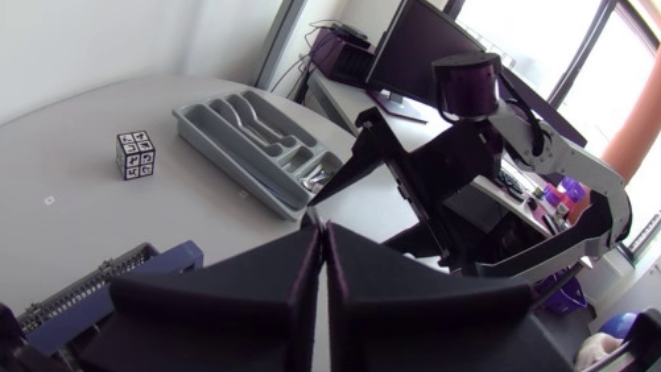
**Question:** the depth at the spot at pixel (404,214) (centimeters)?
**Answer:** 78.8 cm

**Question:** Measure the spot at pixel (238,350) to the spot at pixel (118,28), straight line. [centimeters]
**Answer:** 81.3 cm

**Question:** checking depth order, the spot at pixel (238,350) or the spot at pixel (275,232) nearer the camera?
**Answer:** the spot at pixel (238,350)

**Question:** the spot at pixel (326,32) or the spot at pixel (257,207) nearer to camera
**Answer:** the spot at pixel (257,207)

